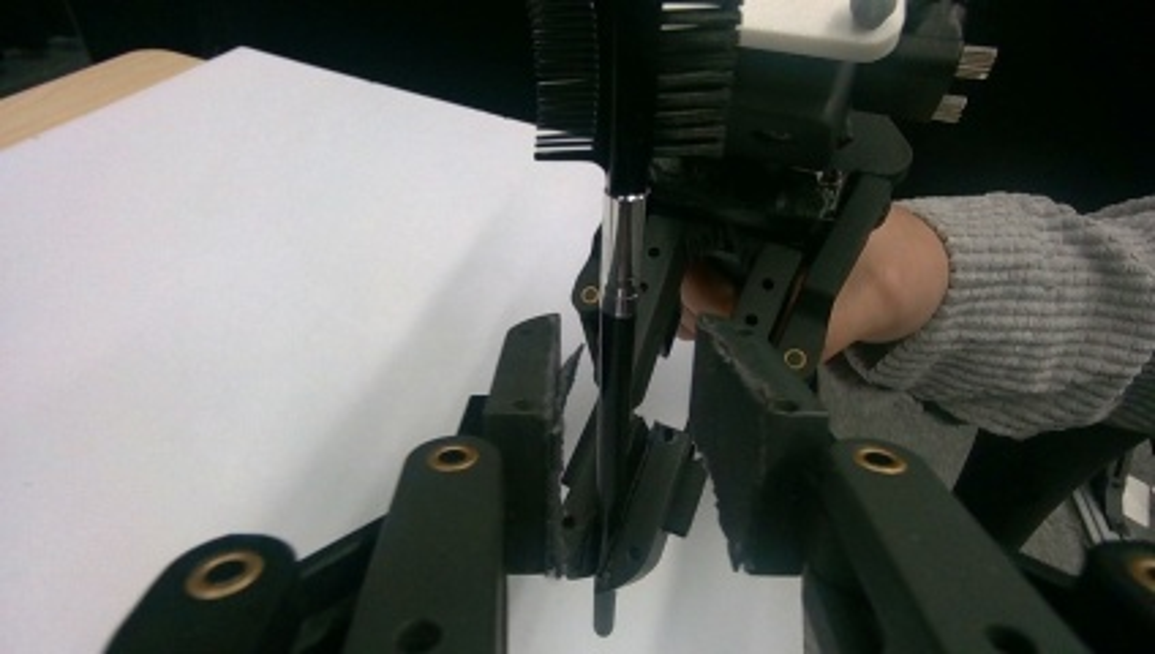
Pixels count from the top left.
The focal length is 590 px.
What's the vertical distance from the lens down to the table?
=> 23.5 cm
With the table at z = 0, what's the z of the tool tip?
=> 15.3 cm
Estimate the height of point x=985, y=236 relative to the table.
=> 13.0 cm
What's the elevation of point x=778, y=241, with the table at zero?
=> 15.0 cm
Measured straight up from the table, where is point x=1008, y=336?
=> 10.1 cm
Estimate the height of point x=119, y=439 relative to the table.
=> 0.0 cm
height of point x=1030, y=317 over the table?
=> 10.8 cm
